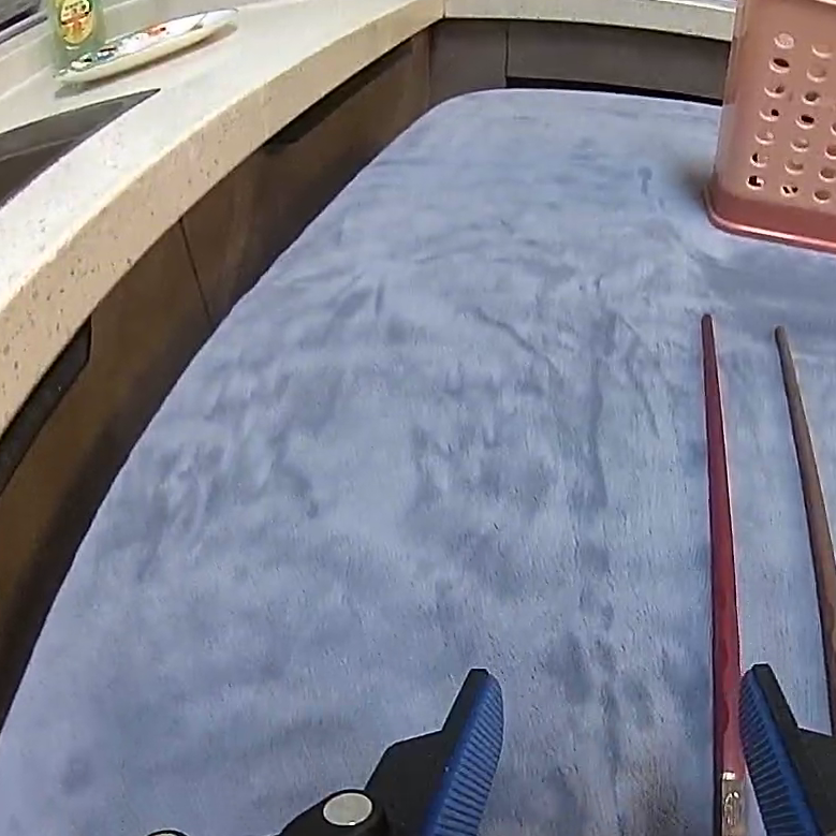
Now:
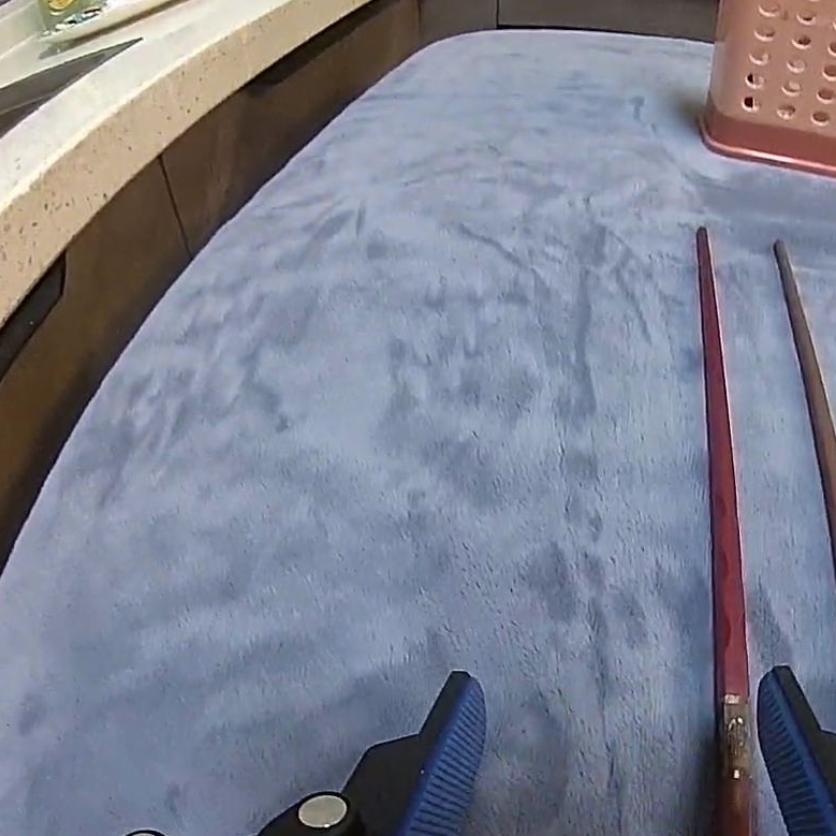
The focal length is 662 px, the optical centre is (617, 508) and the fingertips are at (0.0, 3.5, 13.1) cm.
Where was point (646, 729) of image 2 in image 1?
[653, 802]
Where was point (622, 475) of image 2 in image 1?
[632, 568]
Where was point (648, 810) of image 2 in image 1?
out of view
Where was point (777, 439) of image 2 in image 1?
[774, 531]
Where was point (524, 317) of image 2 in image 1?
[539, 407]
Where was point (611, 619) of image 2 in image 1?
[621, 702]
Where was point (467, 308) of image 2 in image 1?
[485, 397]
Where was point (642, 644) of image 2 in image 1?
[649, 726]
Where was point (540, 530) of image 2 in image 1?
[557, 620]
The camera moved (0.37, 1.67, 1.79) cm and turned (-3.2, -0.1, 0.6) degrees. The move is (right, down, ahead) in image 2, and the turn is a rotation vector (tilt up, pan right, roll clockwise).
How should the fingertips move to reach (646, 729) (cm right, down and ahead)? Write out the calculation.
Same point in image 1: (653, 802)
Lens distortion: too large to triangulate
Depth ≈ 15.0 cm
Right of the camera ≈ 0.7 cm
Down from the camera ≈ 5.2 cm
From the fingertips = (right, down, depth) - fingertips = (0.7, 5.2, 15.0) - (0.0, 3.5, 13.1) = (0.7, 1.7, 1.9) cm
Would the fingertips close on that exact spot? no
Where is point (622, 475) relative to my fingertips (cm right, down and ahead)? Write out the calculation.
Same point in image 1: (632, 568)
Lens distortion: small
Corrected for the turn = (632, 568) rotated by (3.2, 0.1, -0.6) degrees = (634, 531)
Disparity in y = 531 - 475 = 56 px
Pixels from centre = 531 - 508 = 23 px
Depth = (focal length * move down - pixels from centre * move ahead) / disparity = (662 * 1.67 - 23 * 1.79) / 56 = (1105.54 - 41.17) / 56 = 1064.37 / 56 = 19.0 cm
Right of the camera = (x - centre x) * depth / focal length = (622 - 617) * 19.0 / 662 = 0.1 cm
Down from the camera = (y - centre y) * depth / focal length = (475 - 508) * 19.0 / 662 = -0.9 cm
From the fingertips = (right, down, depth) - fingertips = (0.1, -0.9, 19.0) - (0.0, 3.5, 13.1) = (0.1, -4.4, 5.9) cm
Would the fingertips close on that exact spot? no
